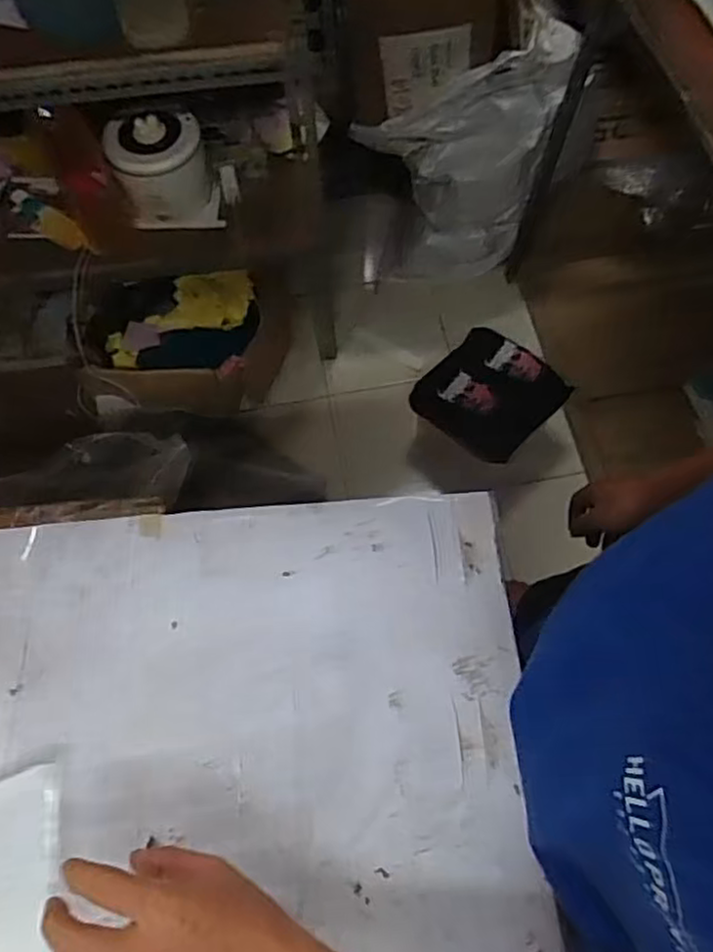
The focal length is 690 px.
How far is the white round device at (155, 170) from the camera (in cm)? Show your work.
Edges: (106, 125), (222, 227)
Actual span: about 27.2 cm
Apparent span = sqrt((222 - 106)^2 + (227 - 125)^2) = 154 px
Depth = focal length * actual span / apparent span = 690 * 27.2 / 154 = 121.9 cm
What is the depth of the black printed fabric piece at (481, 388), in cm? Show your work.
Edges: (446, 436), (531, 351)
Actual span: about 23.9 cm
Apparent span = sqrt((531 - 446)^2 + (436 - 351)^2) = 120 px
Depth = focal length * actual span / apparent span = 690 * 23.9 / 120 = 137.4 cm
